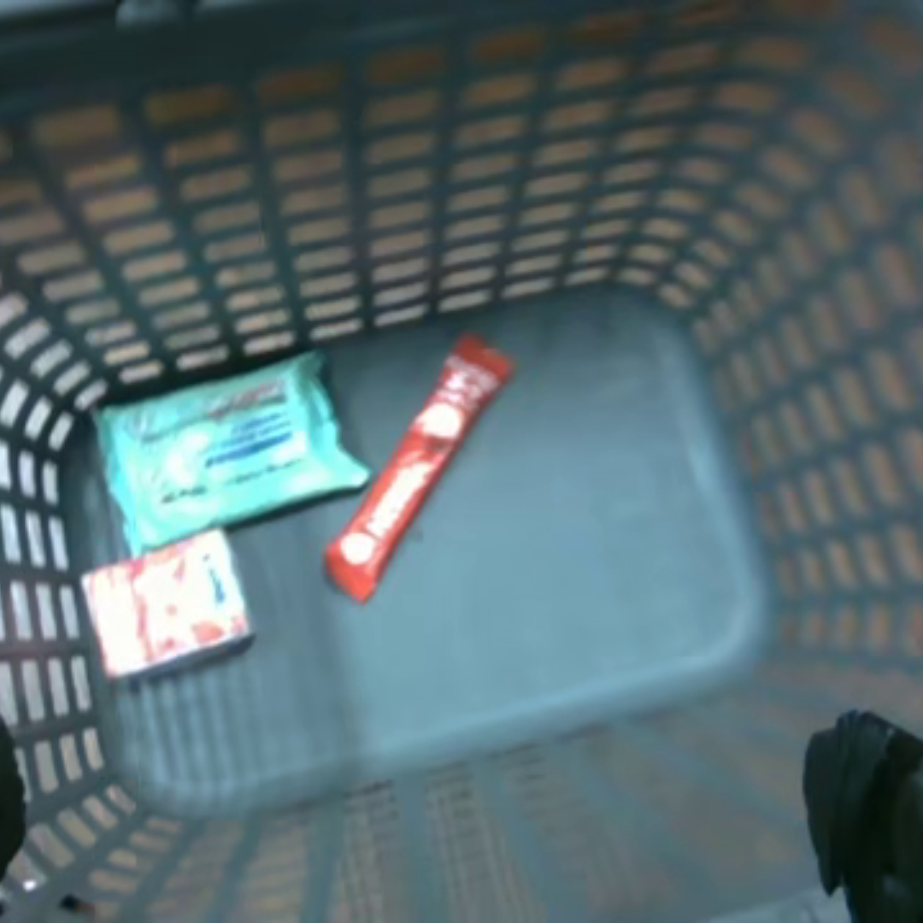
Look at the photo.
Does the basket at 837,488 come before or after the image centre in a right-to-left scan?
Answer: Before
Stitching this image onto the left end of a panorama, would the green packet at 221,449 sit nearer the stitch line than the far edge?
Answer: No
